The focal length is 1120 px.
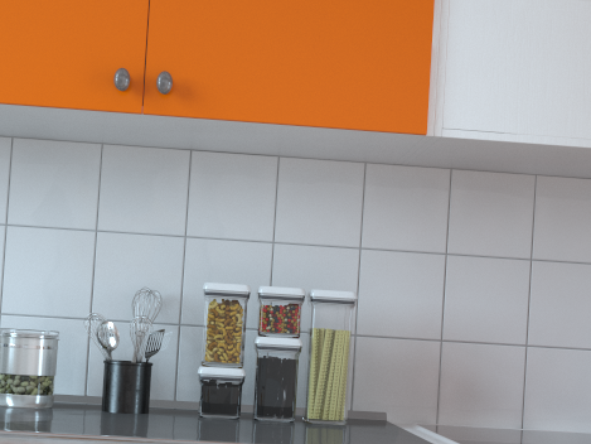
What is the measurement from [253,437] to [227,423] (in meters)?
0.25

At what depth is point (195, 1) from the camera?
2051mm

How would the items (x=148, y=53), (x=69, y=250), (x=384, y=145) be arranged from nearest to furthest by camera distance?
(x=148, y=53) < (x=384, y=145) < (x=69, y=250)

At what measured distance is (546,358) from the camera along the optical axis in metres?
2.40

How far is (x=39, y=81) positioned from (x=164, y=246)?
0.49 m

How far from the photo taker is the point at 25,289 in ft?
7.64

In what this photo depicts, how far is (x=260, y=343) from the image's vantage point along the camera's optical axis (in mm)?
2148

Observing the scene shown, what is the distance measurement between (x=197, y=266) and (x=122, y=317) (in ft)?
0.62

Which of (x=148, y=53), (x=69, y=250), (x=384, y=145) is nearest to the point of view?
(x=148, y=53)

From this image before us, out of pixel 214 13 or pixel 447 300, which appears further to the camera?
pixel 447 300

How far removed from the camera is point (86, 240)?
2.35m

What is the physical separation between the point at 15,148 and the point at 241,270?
537 mm

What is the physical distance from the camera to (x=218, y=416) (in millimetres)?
2128

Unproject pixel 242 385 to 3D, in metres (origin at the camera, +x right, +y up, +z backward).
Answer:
(-0.10, -0.32, -2.15)

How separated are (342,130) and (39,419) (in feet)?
2.46

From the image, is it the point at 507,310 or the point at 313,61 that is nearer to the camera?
the point at 313,61

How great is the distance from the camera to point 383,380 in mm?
2371

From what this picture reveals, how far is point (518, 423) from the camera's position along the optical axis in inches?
93.9

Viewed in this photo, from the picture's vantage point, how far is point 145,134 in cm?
224

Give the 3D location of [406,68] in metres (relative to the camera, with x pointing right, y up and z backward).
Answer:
(0.20, 0.28, -2.07)

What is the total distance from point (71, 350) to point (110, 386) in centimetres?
23

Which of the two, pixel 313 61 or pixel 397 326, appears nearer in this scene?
pixel 313 61

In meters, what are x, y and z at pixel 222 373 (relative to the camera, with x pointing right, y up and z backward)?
(-0.14, -0.29, -2.13)
